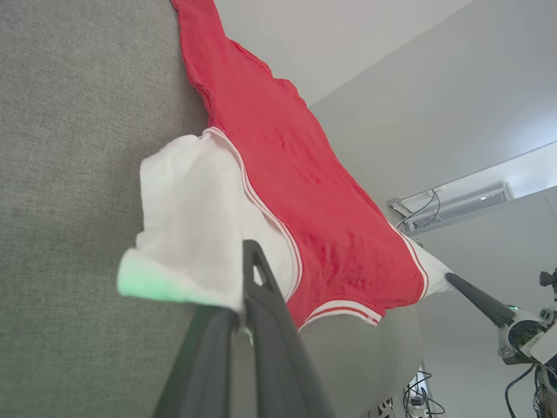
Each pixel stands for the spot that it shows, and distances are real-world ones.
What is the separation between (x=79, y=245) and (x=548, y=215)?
1.242m

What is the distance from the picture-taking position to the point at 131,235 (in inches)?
7.06

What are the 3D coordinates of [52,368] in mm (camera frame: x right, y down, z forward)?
(-117, 83, 134)

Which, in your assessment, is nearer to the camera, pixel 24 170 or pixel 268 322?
pixel 268 322

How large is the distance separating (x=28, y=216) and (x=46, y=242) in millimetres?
17

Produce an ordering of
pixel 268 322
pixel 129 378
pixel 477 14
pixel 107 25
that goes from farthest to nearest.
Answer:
pixel 477 14
pixel 107 25
pixel 129 378
pixel 268 322

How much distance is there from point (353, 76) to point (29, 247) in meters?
0.733

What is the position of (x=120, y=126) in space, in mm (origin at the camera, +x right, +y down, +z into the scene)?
(-116, -60, 195)

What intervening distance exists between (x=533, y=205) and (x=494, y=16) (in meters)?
0.655

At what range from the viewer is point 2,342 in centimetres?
12.0

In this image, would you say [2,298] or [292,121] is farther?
[292,121]

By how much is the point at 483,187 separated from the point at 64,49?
1.550m

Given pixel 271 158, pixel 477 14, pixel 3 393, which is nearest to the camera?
pixel 3 393

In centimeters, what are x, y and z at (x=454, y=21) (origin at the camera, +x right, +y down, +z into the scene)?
(36.7, -39.2, 61.4)

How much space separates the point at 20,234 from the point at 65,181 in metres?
0.039

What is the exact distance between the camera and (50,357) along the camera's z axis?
0.440 feet

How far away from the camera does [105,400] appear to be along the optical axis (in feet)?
0.491

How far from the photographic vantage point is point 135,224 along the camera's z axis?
18.3cm

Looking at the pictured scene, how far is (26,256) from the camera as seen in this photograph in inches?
5.31

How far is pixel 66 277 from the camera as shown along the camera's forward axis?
14.7cm

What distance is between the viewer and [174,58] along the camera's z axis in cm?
26.6

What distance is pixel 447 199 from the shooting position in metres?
1.377

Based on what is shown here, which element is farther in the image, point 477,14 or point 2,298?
point 477,14
